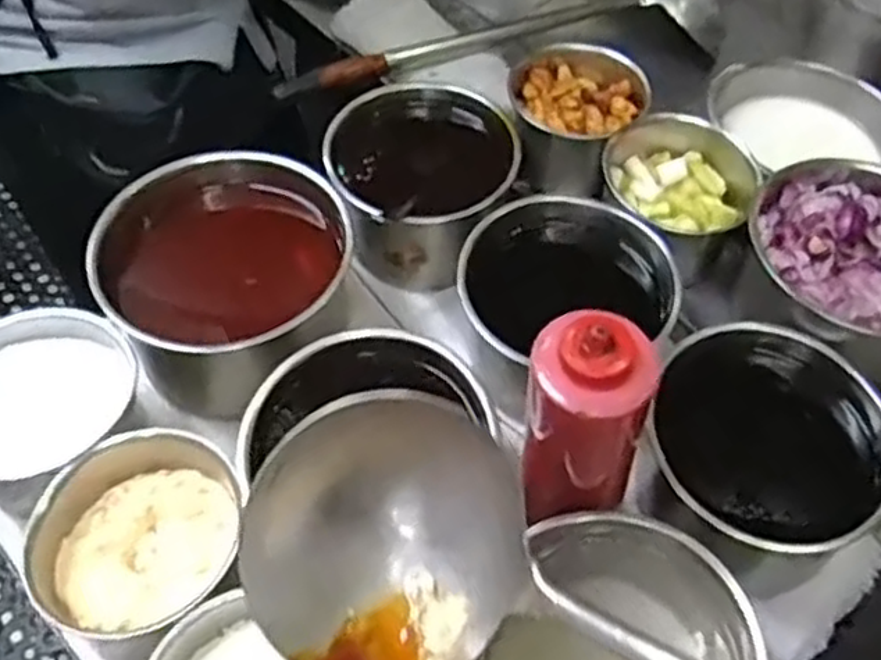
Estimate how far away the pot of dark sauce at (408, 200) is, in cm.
74.5
